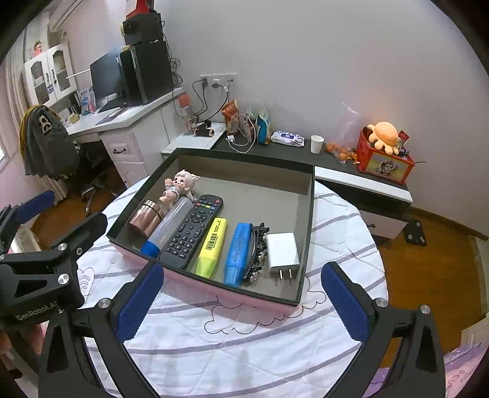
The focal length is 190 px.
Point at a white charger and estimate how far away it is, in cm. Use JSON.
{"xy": [282, 254], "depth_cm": 23.7}
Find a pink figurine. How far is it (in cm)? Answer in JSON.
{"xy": [184, 181], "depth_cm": 31.7}
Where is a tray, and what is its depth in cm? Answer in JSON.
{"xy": [270, 191], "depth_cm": 34.5}
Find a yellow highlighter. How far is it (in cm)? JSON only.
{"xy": [213, 242], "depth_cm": 26.4}
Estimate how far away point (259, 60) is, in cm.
79.7
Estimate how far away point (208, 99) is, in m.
1.05
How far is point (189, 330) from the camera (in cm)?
19.9
